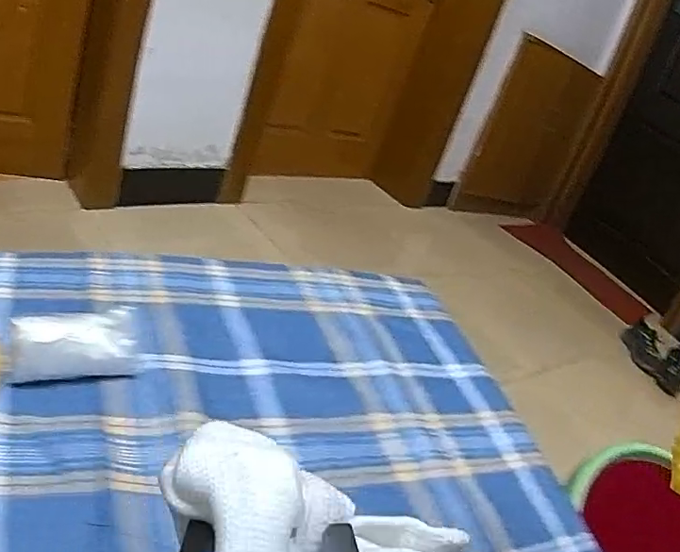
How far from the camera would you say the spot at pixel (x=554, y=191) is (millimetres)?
2941 millimetres

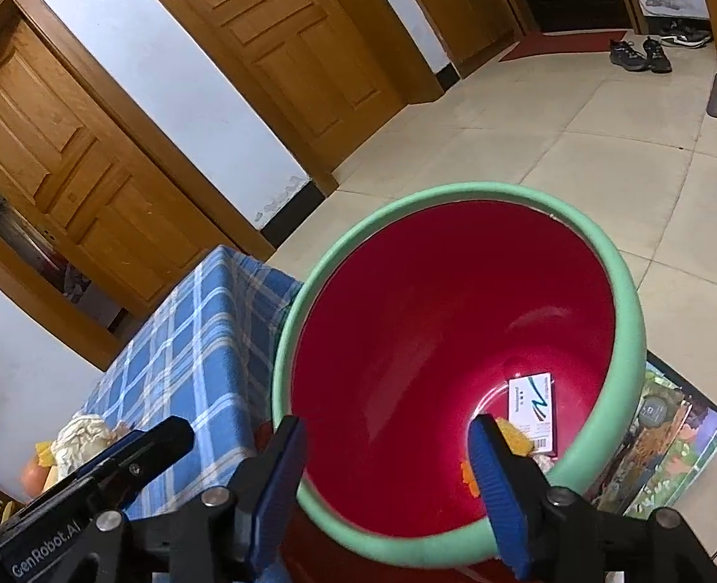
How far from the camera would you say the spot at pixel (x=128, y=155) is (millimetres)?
1486 millimetres

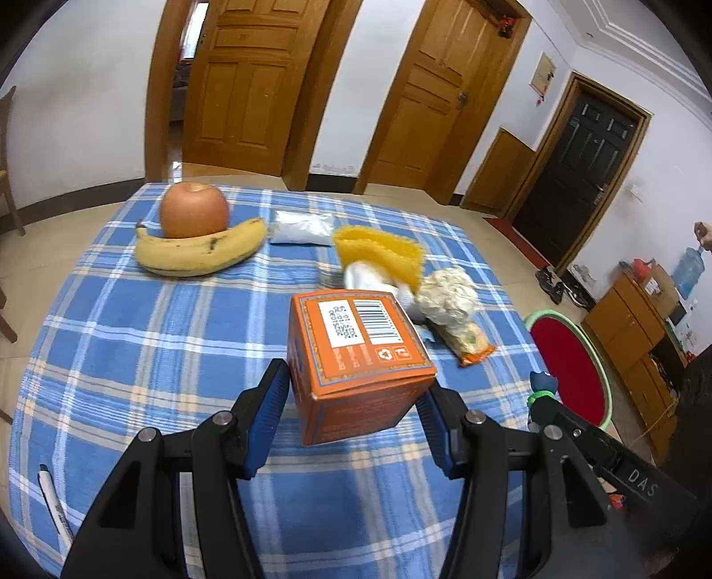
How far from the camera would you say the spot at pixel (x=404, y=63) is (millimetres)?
1172 millimetres

